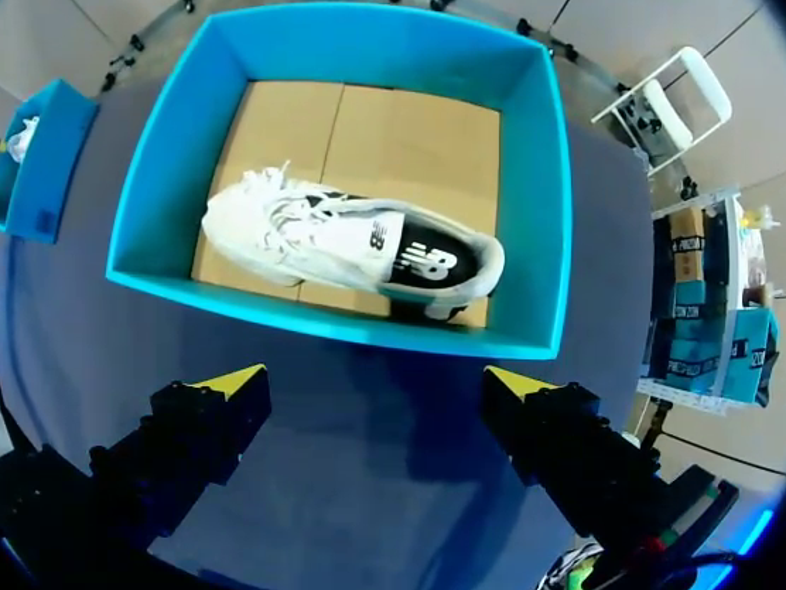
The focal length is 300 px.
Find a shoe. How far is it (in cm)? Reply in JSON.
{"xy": [289, 229], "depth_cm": 23.7}
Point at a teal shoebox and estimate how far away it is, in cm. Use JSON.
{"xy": [376, 45], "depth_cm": 26.6}
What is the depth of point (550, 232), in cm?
21.0
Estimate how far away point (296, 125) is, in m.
0.335
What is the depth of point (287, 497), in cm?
29.2
